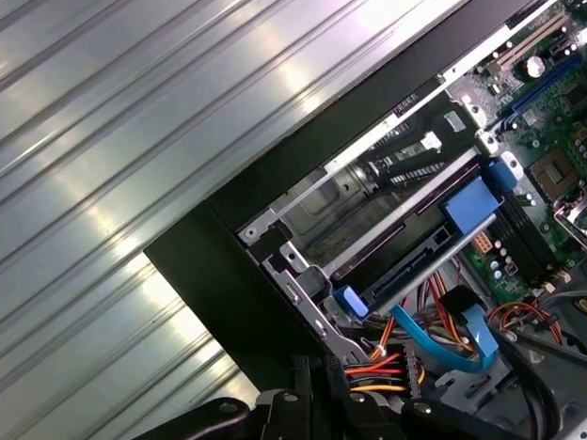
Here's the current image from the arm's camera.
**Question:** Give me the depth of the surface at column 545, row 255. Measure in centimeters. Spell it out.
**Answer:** Thirty-five centimetres.

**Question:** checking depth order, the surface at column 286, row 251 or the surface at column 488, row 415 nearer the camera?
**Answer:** The surface at column 286, row 251.

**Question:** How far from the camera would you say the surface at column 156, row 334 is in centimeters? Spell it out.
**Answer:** Thirty-three centimetres.

